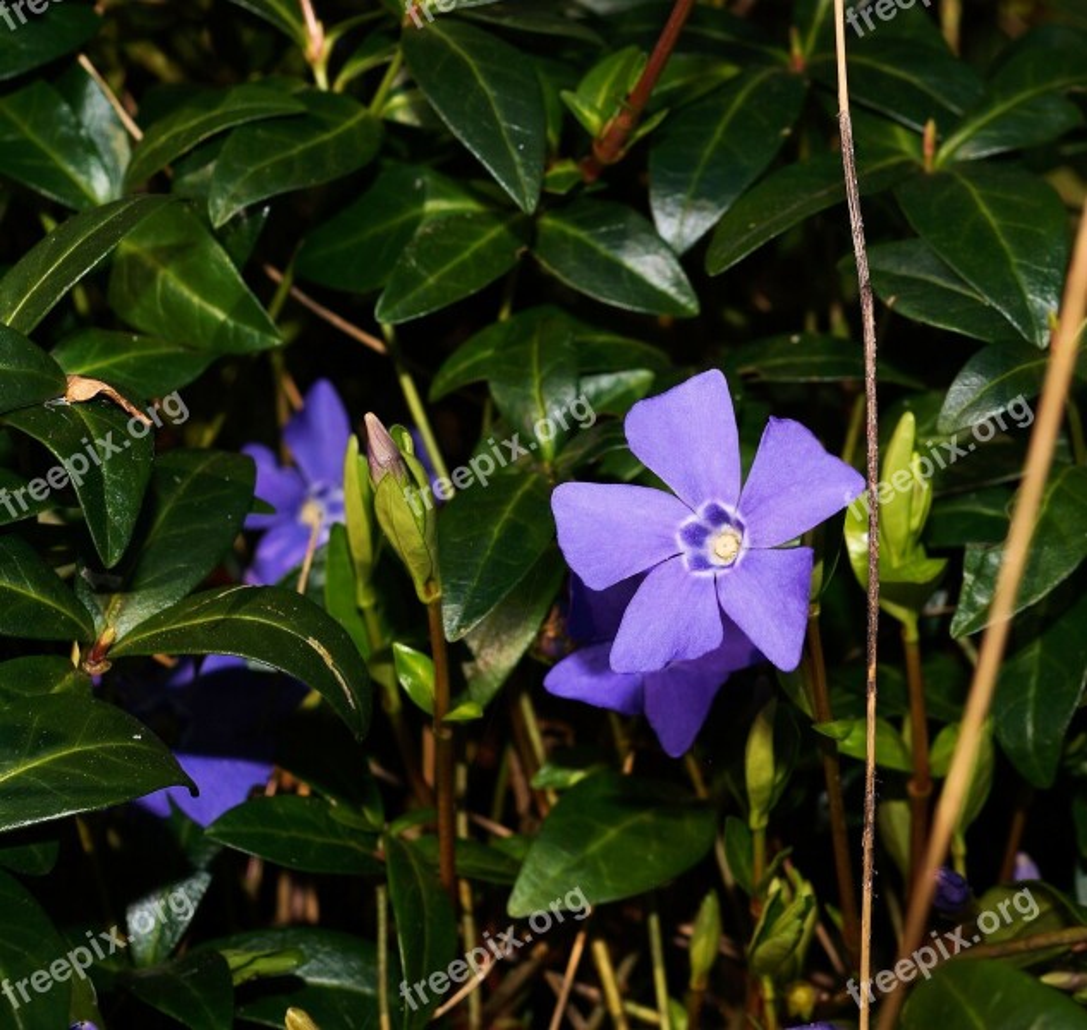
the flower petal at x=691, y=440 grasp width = 0.010 m
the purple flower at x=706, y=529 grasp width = 0.029 m
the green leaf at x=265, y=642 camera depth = 0.239 m
